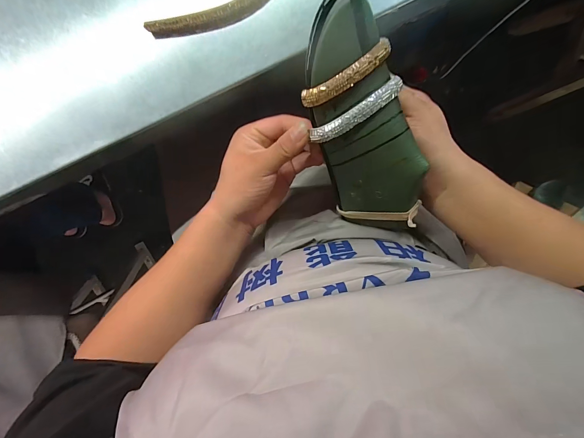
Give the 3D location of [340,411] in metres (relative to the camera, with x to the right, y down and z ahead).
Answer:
(0.022, 0.090, 0.137)

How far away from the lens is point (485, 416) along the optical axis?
0.398 ft

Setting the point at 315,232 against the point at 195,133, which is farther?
the point at 195,133

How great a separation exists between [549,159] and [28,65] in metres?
1.671

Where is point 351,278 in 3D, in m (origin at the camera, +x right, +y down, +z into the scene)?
(0.045, 0.045, 0.225)

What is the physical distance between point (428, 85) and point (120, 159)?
1.153 metres

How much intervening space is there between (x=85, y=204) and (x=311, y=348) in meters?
1.242

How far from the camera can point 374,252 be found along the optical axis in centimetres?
25.9

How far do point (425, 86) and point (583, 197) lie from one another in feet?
2.590

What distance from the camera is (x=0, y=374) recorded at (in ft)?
1.610

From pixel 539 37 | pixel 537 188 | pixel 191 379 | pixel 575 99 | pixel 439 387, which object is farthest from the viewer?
pixel 575 99

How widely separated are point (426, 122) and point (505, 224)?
12.5 centimetres

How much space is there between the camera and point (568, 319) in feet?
0.513

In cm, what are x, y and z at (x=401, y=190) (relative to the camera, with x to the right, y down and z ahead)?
(10.6, -2.7, 28.5)

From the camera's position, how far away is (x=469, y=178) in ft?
0.934

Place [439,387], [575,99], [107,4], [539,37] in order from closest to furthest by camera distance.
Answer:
[439,387]
[107,4]
[539,37]
[575,99]

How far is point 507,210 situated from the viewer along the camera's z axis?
27.9 centimetres

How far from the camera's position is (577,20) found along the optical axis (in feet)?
2.574

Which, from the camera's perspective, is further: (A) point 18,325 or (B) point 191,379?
(A) point 18,325

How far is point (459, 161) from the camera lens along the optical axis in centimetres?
28.6

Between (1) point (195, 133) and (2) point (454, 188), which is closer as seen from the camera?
(2) point (454, 188)

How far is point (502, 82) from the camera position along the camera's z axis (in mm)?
1037

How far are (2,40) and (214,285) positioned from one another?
1.048 ft
